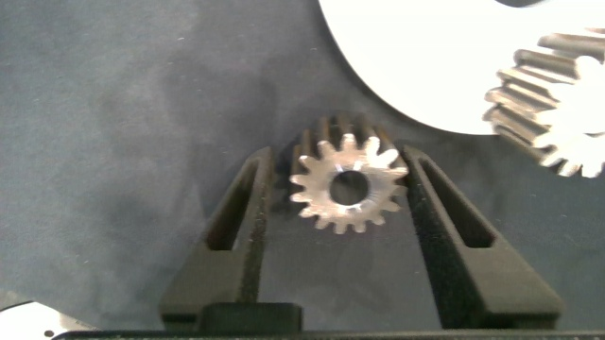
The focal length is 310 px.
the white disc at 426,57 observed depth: 107 mm.
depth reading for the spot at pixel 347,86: 117 mm.
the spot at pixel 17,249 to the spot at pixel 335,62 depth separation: 43 mm.
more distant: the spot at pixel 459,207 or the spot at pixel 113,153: The spot at pixel 113,153.
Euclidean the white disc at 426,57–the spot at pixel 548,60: 36 mm.
